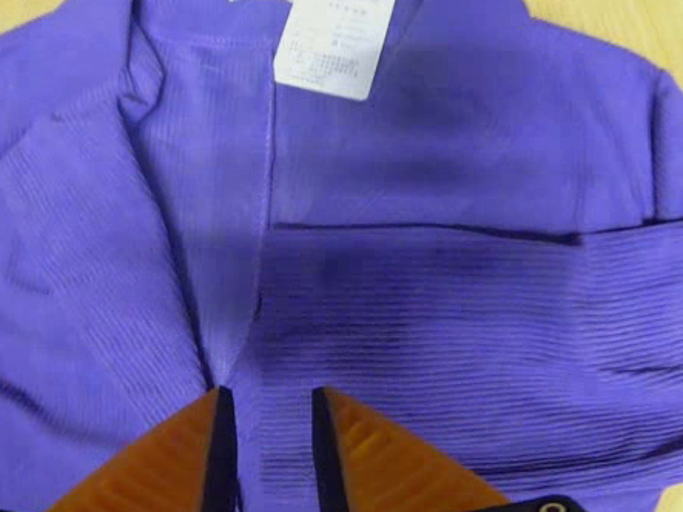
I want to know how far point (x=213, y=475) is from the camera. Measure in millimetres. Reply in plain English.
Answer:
Point (x=213, y=475) sits 101 millimetres from the camera.
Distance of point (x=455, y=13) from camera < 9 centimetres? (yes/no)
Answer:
No
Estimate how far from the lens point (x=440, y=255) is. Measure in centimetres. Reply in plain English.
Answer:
In camera coordinates, point (x=440, y=255) has a depth of 18.7 centimetres.
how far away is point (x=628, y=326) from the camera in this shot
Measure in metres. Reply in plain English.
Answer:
Measured from the camera, point (x=628, y=326) is 0.185 metres away.
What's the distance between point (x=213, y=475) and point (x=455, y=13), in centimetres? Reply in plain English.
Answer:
A straight line from point (x=213, y=475) to point (x=455, y=13) would be 21.7 centimetres long.
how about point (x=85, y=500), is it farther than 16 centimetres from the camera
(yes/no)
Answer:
No
